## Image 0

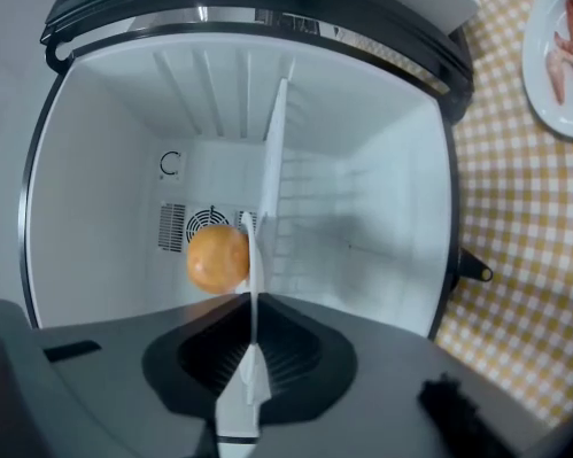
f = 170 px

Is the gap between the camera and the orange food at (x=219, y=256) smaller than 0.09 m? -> No.
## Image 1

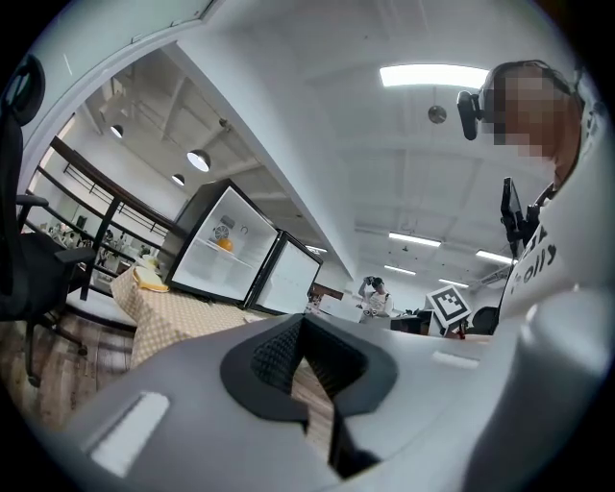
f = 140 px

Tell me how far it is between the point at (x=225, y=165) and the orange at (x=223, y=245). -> ~4.518 m.
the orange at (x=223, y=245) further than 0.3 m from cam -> Yes.
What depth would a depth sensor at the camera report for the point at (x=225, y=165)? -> ~3.795 m.
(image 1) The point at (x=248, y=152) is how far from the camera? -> ~3.131 m.
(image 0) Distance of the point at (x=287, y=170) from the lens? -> ~0.316 m.
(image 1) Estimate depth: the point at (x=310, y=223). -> ~2.791 m.
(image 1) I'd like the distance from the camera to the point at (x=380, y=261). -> ~5.868 m.
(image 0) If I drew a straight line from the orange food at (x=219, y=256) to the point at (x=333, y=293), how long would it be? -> ~0.272 m.
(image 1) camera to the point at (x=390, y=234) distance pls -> ~3.107 m.
